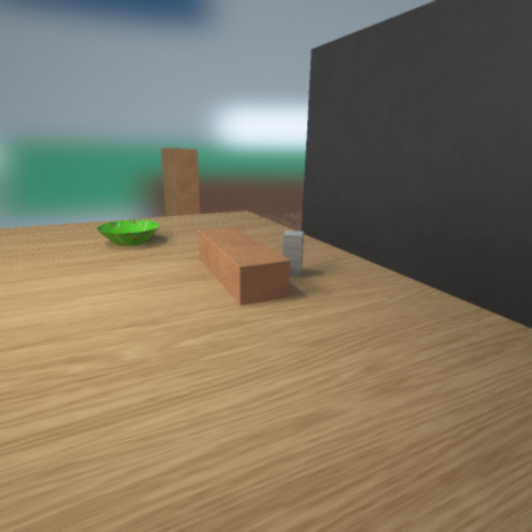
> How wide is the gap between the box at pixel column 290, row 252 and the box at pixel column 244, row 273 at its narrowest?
3.3 cm
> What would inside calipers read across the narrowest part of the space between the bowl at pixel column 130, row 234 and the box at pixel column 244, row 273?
14.9 cm
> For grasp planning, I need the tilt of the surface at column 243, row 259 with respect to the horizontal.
1 degree
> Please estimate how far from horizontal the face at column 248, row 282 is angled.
90 degrees
